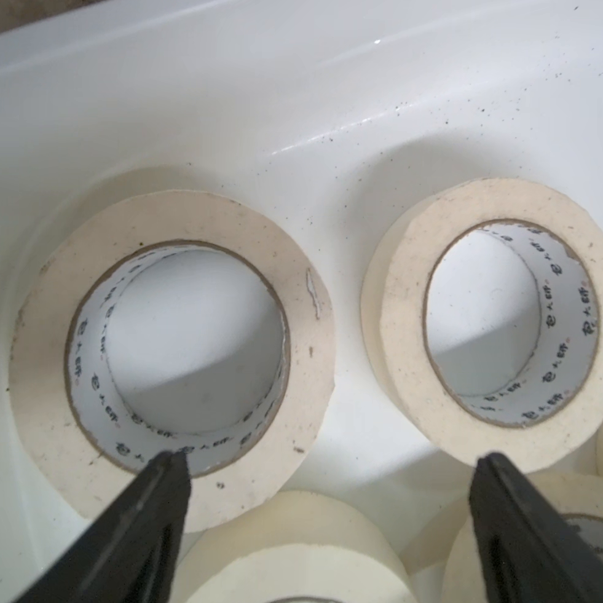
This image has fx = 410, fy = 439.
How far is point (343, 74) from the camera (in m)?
0.177
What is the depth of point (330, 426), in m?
0.188
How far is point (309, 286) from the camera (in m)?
0.156
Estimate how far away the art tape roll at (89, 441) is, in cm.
14.2
